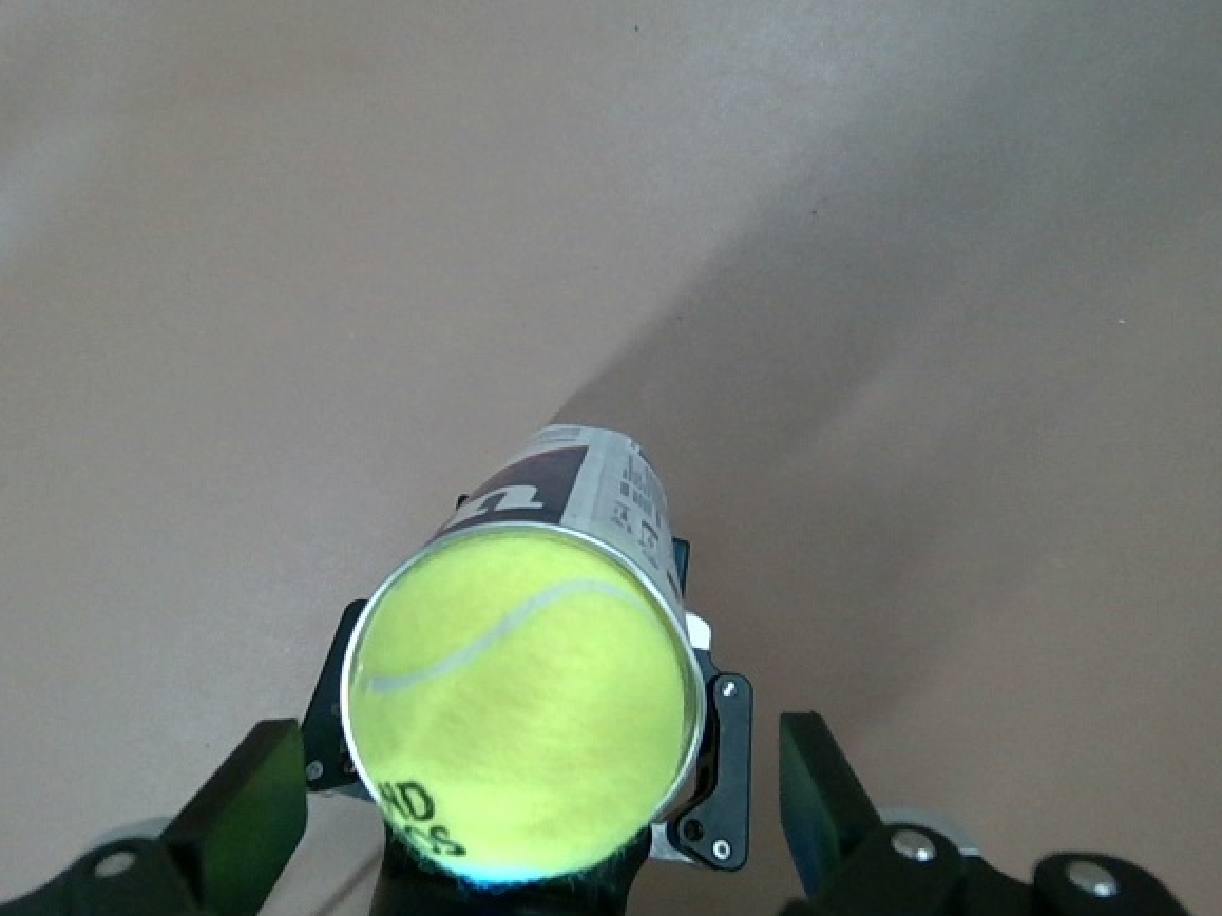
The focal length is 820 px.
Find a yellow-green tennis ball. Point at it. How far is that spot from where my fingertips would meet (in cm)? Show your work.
Where the fingertips would meet: at (544, 731), depth ≈ 16.4 cm
Yellow-green tennis ball: at (520, 705), depth ≈ 15.9 cm
Forward = object depth - fingertip depth = 15.9 - 16.4 = -0.5 cm
Right of the fingertips ≈ -0.4 cm
Down from the fingertips ≈ -0.7 cm
Total distance = √(forward² + right² + down²) = √((-0.5)² + (-0.4)² + (-0.7)²) = 0.9 cm
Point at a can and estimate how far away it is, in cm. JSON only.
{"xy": [581, 505], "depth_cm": 18.9}
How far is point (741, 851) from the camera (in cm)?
24.2
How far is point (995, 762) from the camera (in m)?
0.38
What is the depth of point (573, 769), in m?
0.16
